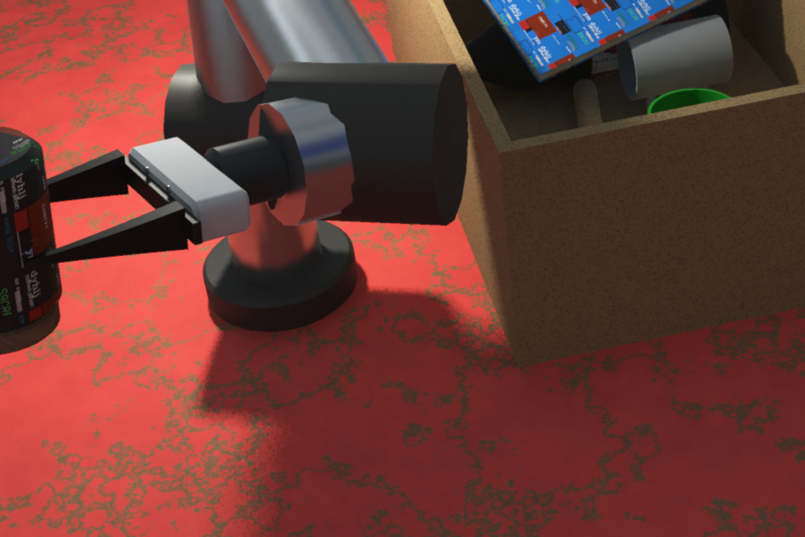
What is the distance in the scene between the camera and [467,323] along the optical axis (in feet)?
4.403

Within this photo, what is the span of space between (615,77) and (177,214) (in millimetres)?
860

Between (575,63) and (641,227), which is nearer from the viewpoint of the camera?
(641,227)

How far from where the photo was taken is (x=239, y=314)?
1357 millimetres

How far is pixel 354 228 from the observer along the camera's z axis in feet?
4.863

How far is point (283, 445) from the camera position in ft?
4.067

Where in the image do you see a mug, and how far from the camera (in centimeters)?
(676, 58), 152.0 centimeters

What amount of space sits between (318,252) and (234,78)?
20.6 centimetres

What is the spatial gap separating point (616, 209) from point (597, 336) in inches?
5.15

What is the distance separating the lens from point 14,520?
3.953 feet

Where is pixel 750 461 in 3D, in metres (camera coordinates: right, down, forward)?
(0.273, 0.151, 1.165)

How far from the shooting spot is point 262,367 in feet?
4.345

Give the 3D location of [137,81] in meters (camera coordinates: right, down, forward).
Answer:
(-0.317, -0.224, 1.780)

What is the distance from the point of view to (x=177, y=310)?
4.617 feet

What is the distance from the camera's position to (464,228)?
1.446 meters

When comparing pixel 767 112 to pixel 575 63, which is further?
pixel 575 63

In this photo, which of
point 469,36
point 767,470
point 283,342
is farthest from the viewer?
point 469,36

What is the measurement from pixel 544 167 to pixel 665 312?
198mm
